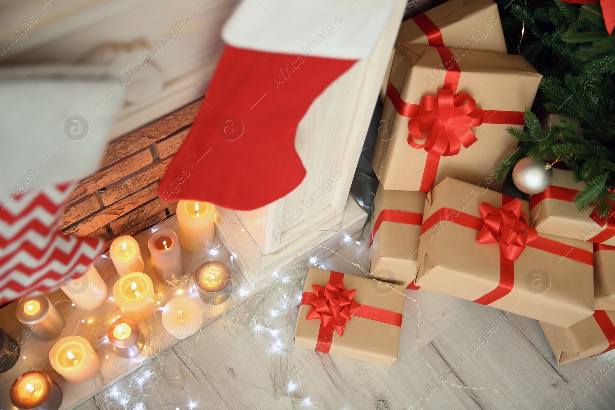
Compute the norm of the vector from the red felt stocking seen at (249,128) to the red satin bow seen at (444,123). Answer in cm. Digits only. 43.4
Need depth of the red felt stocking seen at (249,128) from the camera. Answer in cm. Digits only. 74.3
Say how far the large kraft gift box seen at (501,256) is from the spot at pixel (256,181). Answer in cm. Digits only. 51.3
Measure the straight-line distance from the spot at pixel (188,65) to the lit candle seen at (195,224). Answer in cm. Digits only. 48.7
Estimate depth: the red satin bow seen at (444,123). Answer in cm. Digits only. 103.7
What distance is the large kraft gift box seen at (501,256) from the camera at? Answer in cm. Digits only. 107.4
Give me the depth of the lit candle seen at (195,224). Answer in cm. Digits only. 113.0
